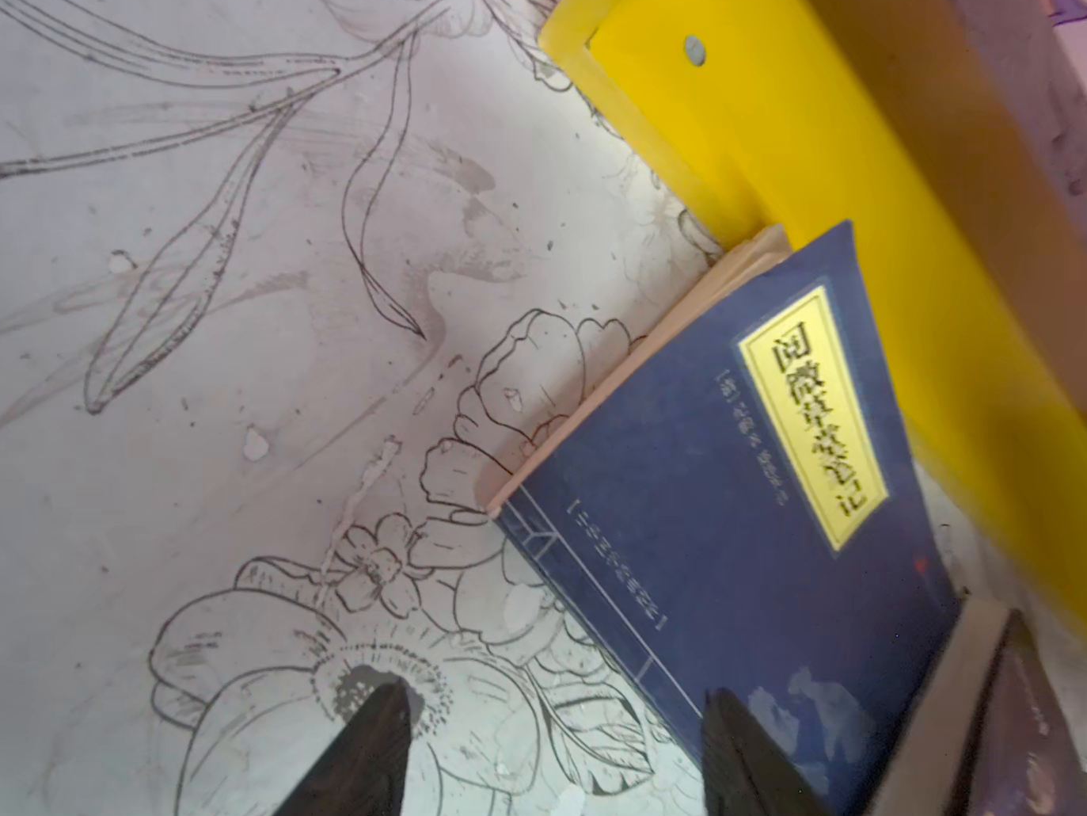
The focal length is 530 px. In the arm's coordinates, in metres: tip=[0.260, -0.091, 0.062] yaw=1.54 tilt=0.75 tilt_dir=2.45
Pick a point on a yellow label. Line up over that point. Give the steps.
Yellow label: pixel (796, 361)
Going straight down, the gripper lands at: (445, 641)
Gap right in the picture ≈ 0.105 m
Gap up in the picture ≈ 0.074 m
Picture right, in the arm's axes = (cos(yaw), sin(yaw)) = (cos(1.54), sin(1.54)) = (0.031, 1.000)
Picture up, in the arm's axes = (-sin(yaw), cos(yaw)) = (-1.000, 0.031)
Move = gap right * picture right + gap up * picture up = 0.105 * (0.031, 1.000) + 0.074 * (-1.000, 0.031) = (-0.071, 0.107) m
Target = tip + move = (0.260, -0.091) + (-0.071, 0.107) = (0.189, 0.016) m
Length of the move = sqrt((-0.071)^2 + 0.107^2) = 0.128 m
Lined up before moving (within 0.02 m)? 0.128 >= 0.02, so no
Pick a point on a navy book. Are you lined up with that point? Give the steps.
Navy book: pixel (722, 523)
Going straight down, the gripper lands at: (445, 641)
Gap right in the picture ≈ 0.089 m
Gap up in the picture ≈ 0.026 m
Picture right, in the arm's axes = (cos(yaw), sin(yaw)) = (cos(1.54), sin(1.54)) = (0.031, 1.000)
Picture up, in the arm's axes = (-sin(yaw), cos(yaw)) = (-1.000, 0.031)
Move = gap right * picture right + gap up * picture up = 0.089 * (0.031, 1.000) + 0.026 * (-1.000, 0.031) = (-0.023, 0.090) m
Target = tip + move = (0.260, -0.091) + (-0.023, 0.090) = (0.237, -0.001) m
Length of the move = sqrt((-0.023)^2 + 0.090^2) = 0.093 m
Lined up (within 0.02 m)? 0.093 >= 0.02, so no
